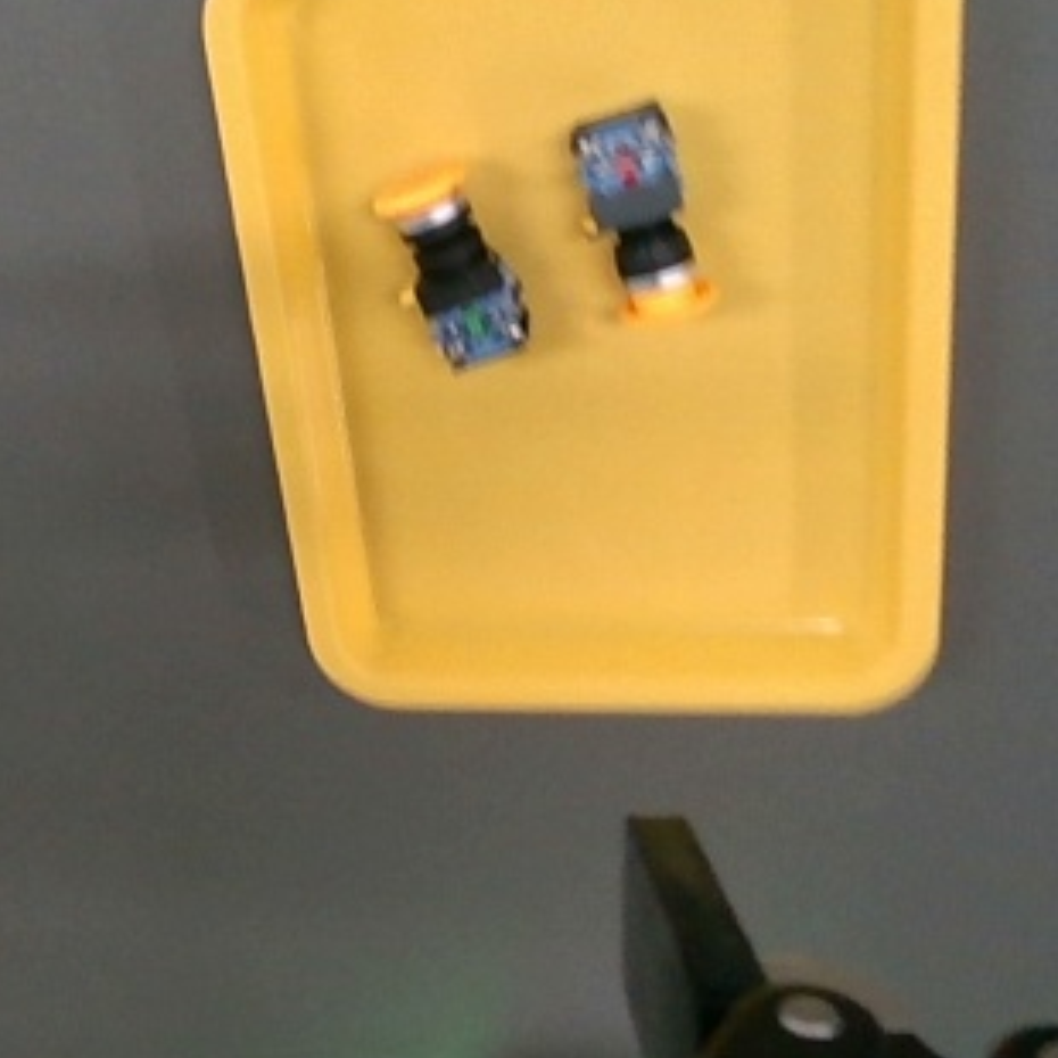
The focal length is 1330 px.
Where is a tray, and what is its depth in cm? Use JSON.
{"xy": [646, 517], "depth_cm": 56.6}
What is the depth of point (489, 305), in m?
0.512
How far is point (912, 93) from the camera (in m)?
0.457
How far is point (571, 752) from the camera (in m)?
0.625
